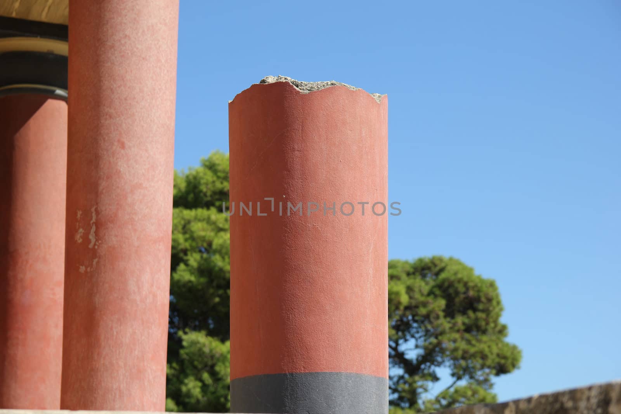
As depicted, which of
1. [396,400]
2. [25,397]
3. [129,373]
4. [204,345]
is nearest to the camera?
[129,373]

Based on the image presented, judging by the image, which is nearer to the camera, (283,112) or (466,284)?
(283,112)

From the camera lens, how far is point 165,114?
6.29 metres

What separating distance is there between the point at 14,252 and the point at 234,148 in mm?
4157

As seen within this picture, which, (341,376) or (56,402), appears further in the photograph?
(56,402)

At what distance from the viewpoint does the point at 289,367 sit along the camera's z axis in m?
6.14

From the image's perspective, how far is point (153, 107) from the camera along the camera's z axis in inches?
245

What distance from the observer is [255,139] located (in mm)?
6691

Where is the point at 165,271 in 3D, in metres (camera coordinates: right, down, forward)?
(-1.07, 0.48, 6.04)

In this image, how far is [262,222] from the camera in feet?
21.2

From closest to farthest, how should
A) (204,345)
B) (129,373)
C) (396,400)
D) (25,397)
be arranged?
(129,373)
(25,397)
(204,345)
(396,400)

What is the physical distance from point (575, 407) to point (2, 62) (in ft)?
30.9

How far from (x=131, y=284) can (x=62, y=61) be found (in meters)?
5.07

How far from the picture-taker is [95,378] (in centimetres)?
558

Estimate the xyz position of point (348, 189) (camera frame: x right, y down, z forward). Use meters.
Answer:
(0.30, -0.14, 6.50)

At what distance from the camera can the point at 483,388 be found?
23750mm

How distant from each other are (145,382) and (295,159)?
2.05 meters

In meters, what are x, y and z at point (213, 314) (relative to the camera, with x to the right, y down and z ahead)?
(-2.53, 2.80, 21.42)

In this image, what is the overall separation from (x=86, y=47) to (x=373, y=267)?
2.82 meters

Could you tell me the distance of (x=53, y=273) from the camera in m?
9.80

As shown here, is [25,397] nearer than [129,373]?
No

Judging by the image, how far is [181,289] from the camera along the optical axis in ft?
69.4

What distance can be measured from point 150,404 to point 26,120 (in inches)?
218
